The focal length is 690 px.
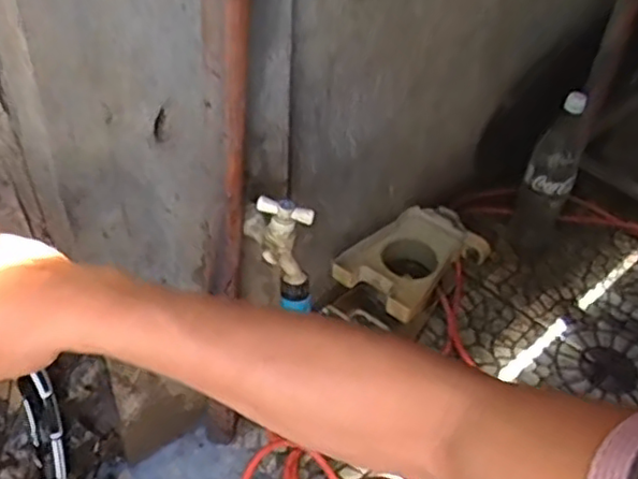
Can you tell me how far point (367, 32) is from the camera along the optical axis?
3.102 feet

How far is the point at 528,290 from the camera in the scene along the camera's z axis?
127.7 cm

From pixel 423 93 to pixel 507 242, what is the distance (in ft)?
1.271

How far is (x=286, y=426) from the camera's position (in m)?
0.411

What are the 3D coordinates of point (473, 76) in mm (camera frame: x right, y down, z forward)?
(271, -287, 1230)

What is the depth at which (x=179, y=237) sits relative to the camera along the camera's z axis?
0.784 m

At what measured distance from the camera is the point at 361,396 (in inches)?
15.56

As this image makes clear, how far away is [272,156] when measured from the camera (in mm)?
834

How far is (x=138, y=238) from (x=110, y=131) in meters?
0.142

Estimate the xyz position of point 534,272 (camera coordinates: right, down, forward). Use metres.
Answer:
(0.403, 0.062, 1.309)

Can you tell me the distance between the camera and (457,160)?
1326 millimetres

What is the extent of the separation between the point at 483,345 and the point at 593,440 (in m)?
0.857

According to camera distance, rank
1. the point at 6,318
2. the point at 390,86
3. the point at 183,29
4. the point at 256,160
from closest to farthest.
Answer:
the point at 6,318
the point at 183,29
the point at 256,160
the point at 390,86

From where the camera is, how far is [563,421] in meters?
0.351

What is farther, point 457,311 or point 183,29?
point 457,311

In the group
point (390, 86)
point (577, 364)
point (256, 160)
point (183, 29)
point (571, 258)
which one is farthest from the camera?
point (571, 258)

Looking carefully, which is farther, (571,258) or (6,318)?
(571,258)

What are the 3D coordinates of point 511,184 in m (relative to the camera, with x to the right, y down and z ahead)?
(0.394, -0.113, 1.430)

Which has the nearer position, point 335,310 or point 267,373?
point 267,373

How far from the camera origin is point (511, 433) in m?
0.358

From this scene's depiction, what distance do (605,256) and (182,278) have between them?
2.906ft

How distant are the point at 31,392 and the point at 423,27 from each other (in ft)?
2.438

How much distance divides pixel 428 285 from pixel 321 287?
179 millimetres
